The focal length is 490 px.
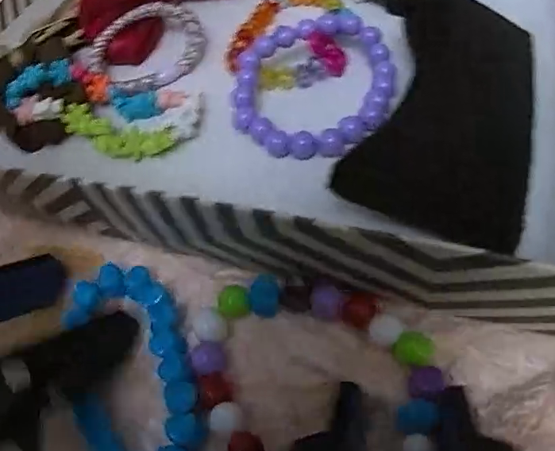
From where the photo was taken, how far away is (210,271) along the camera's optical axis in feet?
0.496

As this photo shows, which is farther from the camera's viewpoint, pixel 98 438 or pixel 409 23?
pixel 409 23

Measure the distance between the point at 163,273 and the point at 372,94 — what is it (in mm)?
100

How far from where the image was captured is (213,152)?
185mm

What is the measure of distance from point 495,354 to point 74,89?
203mm

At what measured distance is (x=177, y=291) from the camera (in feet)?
0.493

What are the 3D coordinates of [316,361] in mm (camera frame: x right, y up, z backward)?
(10, -37, -128)

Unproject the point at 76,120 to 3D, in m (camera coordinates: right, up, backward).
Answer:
(-0.092, 0.047, -0.203)

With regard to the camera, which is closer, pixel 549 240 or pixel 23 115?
pixel 549 240

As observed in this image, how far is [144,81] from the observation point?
215 mm

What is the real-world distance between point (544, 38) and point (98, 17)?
0.735ft

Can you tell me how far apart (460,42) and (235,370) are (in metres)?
0.128

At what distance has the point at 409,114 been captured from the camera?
5.44 inches

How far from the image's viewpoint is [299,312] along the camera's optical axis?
136mm

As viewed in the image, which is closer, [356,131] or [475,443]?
[475,443]

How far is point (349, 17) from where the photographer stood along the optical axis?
194mm

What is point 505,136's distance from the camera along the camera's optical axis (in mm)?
125
